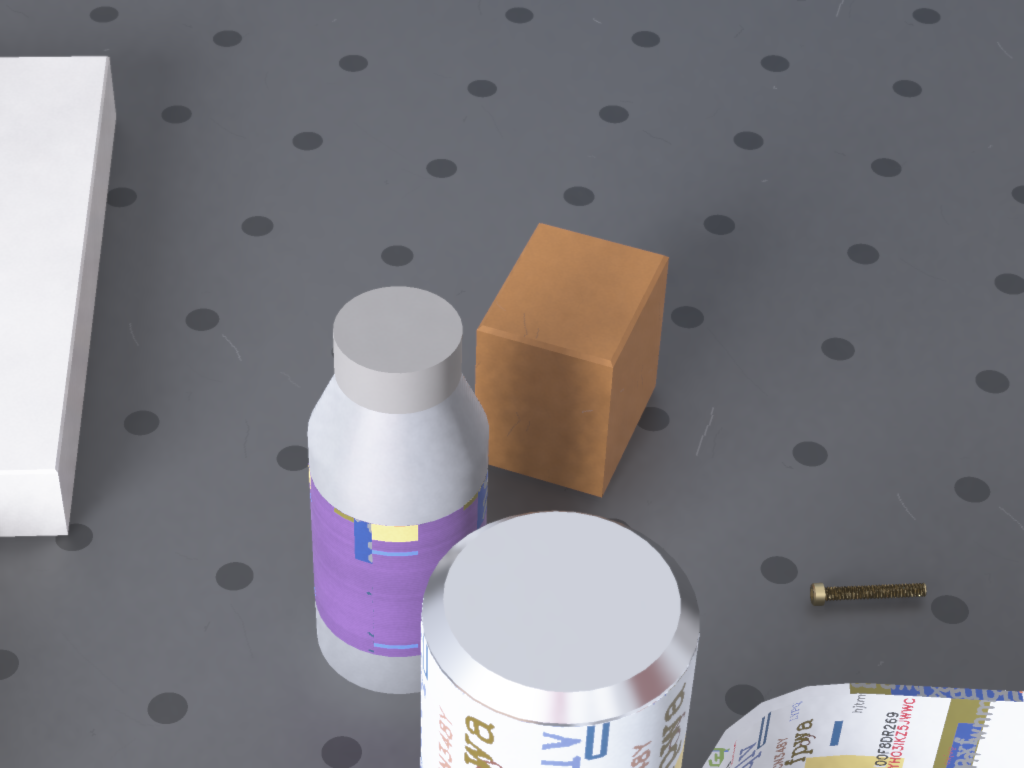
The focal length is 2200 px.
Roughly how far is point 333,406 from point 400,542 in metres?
0.037

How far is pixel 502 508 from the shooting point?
2.020 ft

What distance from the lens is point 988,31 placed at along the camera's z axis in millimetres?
794

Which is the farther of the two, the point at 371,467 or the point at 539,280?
the point at 539,280

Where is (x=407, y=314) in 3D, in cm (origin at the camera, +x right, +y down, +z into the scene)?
(-2.4, -1.6, 51.3)

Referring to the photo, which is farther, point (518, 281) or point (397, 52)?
point (397, 52)

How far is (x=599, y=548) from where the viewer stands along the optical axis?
425mm

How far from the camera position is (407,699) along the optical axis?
56.6 centimetres

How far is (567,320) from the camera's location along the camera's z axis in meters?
0.595

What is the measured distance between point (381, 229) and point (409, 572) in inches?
7.62

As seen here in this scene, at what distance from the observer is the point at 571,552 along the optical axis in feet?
1.392

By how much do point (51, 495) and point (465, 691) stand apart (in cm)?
22.1

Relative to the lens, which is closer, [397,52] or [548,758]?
[548,758]

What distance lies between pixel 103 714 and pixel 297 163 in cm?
23.1

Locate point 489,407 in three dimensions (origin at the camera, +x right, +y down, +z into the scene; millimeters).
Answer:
(-6, 7, 611)

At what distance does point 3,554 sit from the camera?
0.598 meters

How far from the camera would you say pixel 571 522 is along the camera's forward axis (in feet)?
1.411

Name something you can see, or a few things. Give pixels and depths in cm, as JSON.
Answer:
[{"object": "bolt", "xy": [864, 592], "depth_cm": 59.1}, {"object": "block", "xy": [570, 357], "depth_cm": 58.7}]
